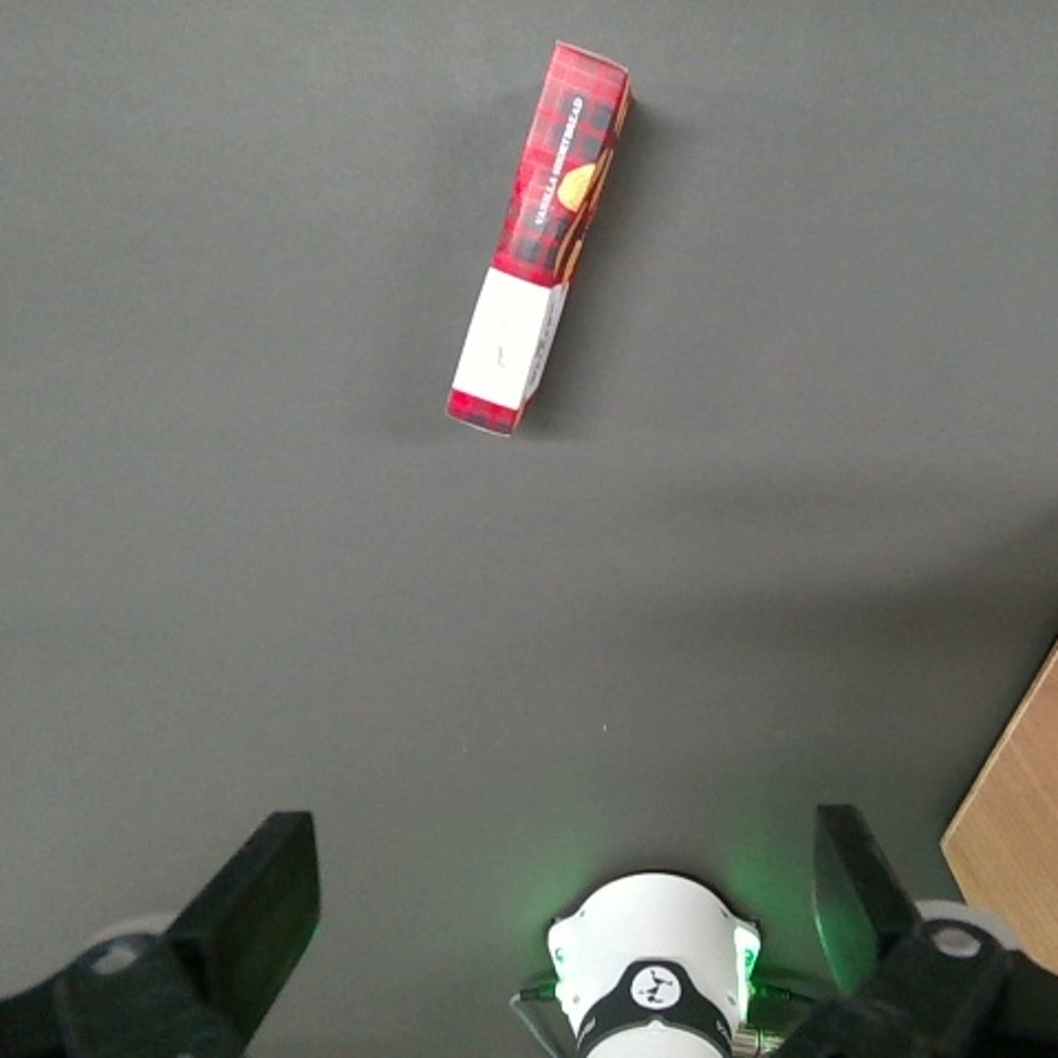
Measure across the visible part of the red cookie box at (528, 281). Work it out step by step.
Physical span ≈ 20.9 cm
Endpoints: (484, 428), (598, 55)
Span in the image = sqrt((598 - 484)^2 + (428 - 55)^2) = 390 px
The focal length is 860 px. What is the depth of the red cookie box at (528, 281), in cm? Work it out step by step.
Depth = focal length * physical span / span in the image = 860 * 20.9 / 390 = 46.1 cm
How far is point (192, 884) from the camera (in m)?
0.76
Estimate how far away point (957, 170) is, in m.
0.55
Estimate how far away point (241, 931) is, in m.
0.12
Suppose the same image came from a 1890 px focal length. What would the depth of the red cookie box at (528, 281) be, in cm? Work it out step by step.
Depth = focal length * physical span / span in the image = 1890 * 20.9 / 390 = 101.3 cm
